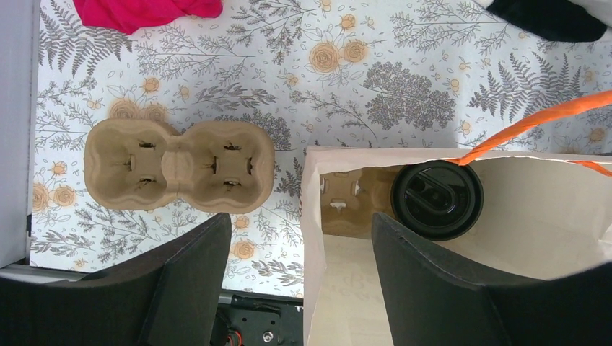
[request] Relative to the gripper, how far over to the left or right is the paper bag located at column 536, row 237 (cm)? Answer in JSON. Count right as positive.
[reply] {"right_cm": 20.4}
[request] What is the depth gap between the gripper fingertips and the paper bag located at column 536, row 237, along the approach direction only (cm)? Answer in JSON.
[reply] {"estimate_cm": 5.1}
